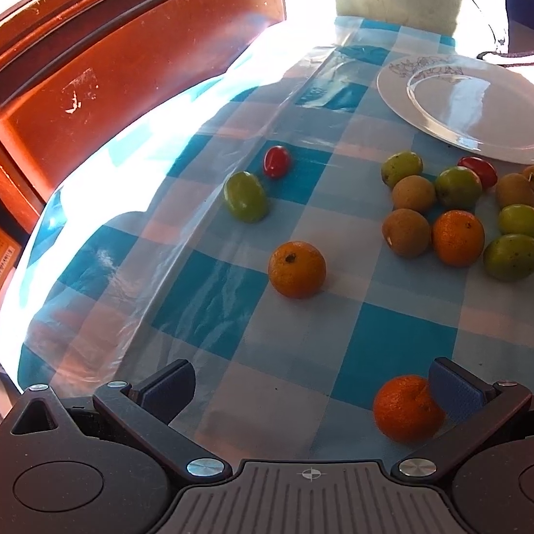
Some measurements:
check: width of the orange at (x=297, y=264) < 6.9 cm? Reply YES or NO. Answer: YES.
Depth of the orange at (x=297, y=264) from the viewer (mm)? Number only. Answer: 188
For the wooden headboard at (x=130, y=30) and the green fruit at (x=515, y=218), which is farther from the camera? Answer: wooden headboard
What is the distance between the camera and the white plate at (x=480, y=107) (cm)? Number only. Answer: 29.2
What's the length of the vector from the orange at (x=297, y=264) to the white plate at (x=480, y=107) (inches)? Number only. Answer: 9.9
